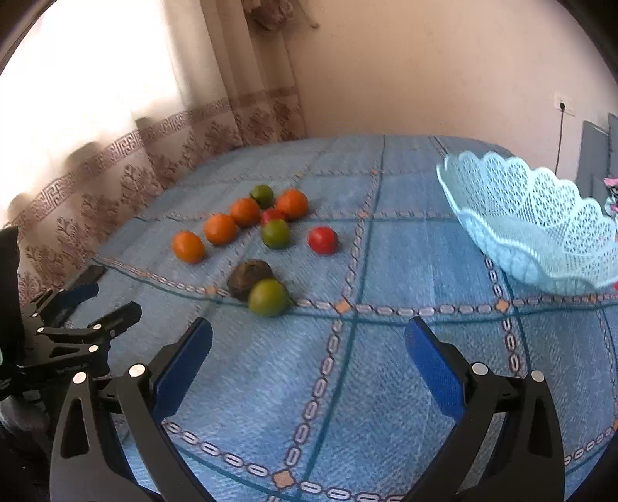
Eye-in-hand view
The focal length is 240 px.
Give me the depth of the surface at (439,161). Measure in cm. 33.4 cm
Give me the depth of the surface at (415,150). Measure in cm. 40.3 cm
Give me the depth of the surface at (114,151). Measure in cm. 37.7 cm
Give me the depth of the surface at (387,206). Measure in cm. 27.0 cm
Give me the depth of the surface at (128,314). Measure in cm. 14.6 cm
